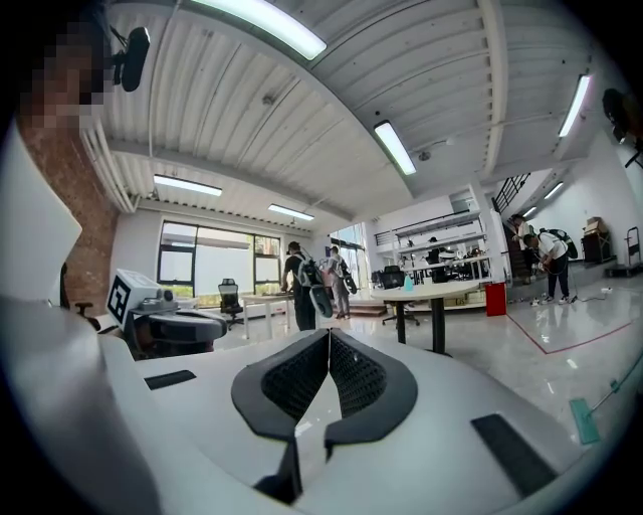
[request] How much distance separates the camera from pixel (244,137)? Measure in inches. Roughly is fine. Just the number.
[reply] 64
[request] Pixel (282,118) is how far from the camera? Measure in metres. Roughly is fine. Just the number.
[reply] 1.44
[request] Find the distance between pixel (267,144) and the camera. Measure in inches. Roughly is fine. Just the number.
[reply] 71
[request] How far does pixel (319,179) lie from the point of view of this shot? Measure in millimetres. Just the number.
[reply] 2762
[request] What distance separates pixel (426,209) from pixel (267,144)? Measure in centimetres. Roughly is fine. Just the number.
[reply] 690
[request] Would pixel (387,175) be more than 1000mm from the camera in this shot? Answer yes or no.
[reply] Yes.
